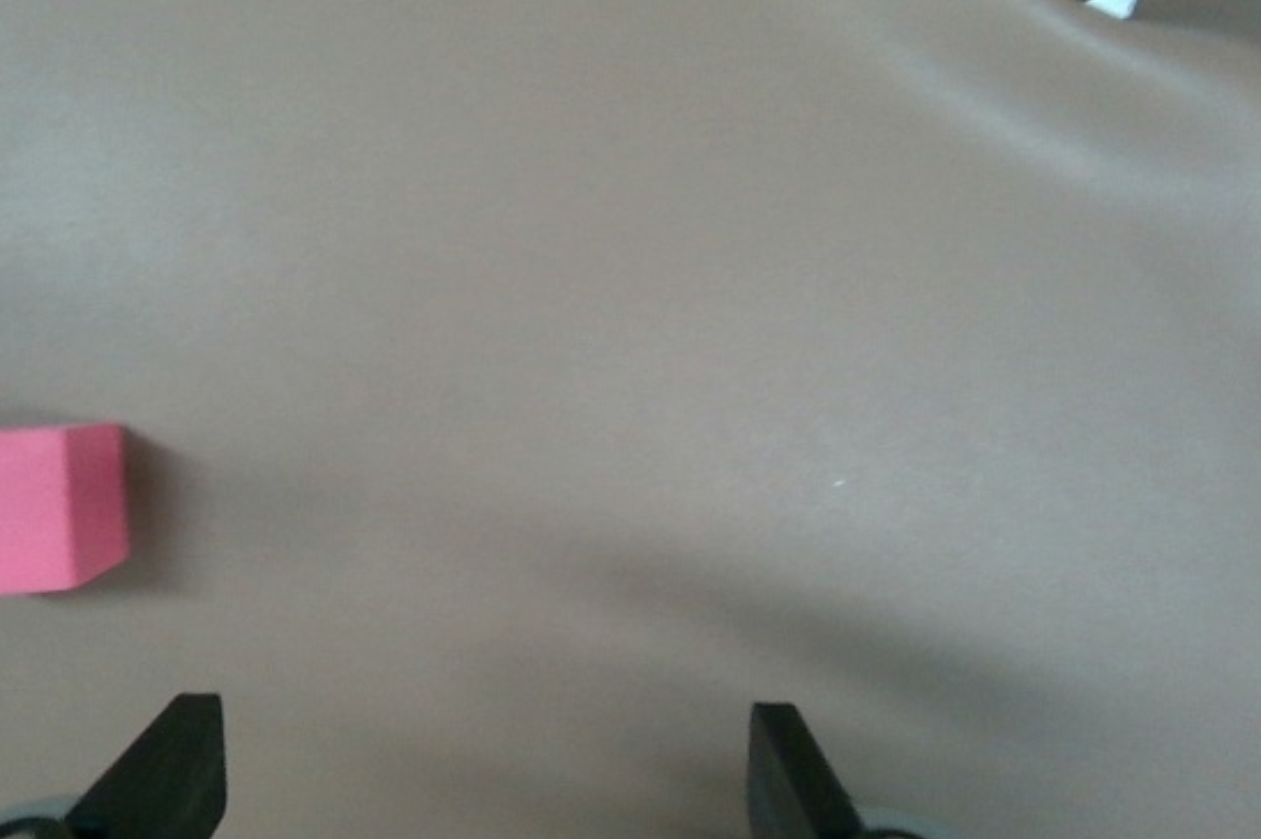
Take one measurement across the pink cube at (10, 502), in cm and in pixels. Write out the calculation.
Actual size ≈ 5.9 cm
Edges: (6, 429), (16, 592)
Size in the image = sqrt((16 - 6)^2 + (592 - 429)^2) = 163 px
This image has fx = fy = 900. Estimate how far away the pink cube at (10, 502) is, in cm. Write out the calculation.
Depth = focal length * actual size / size in the image = 900 * 5.9 / 163 = 32.6 cm
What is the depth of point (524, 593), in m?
0.402
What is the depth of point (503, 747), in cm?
40.4
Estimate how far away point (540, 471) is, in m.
0.401
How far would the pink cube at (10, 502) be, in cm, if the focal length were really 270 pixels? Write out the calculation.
Depth = focal length * actual size / size in the image = 270 * 5.9 / 163 = 9.8 cm
